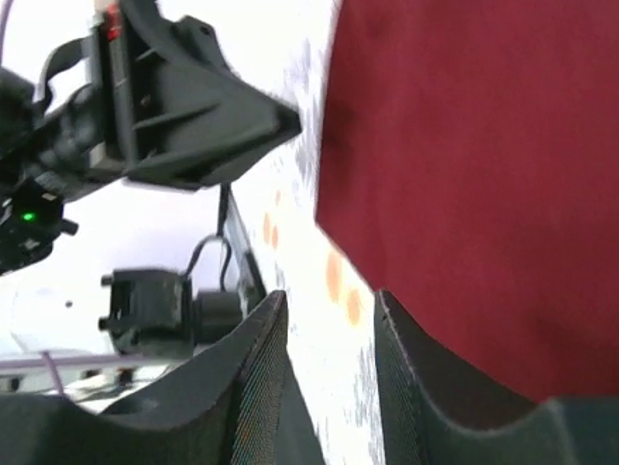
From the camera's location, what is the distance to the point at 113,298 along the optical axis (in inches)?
21.09

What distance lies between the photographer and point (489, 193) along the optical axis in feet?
0.599

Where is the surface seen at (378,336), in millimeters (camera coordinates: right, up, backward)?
(15, -23, -122)

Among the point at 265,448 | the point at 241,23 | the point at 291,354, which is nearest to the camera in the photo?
the point at 265,448

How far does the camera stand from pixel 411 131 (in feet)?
0.778

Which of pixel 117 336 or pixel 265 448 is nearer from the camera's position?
pixel 265 448

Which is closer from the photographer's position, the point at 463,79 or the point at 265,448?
the point at 265,448

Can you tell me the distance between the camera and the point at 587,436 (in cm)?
3.2

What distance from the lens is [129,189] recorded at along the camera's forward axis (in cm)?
82.3

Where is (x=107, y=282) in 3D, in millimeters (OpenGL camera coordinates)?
(-196, -49, -547)

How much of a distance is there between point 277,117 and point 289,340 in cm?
25.6

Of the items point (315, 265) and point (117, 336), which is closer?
point (315, 265)

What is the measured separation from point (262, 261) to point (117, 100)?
30.8cm

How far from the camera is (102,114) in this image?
0.958ft

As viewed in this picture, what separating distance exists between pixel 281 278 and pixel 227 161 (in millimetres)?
226

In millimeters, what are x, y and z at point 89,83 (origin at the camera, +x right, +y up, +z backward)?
(-127, 86, -323)

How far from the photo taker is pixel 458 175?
201 millimetres

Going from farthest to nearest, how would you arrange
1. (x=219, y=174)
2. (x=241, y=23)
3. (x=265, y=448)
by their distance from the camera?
(x=241, y=23) → (x=219, y=174) → (x=265, y=448)

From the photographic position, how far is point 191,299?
22.67 inches

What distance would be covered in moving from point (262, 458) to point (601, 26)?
130 millimetres

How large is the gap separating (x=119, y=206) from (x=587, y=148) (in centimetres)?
77.4

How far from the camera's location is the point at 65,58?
0.323m

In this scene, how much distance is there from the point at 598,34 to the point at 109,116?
23.8 cm
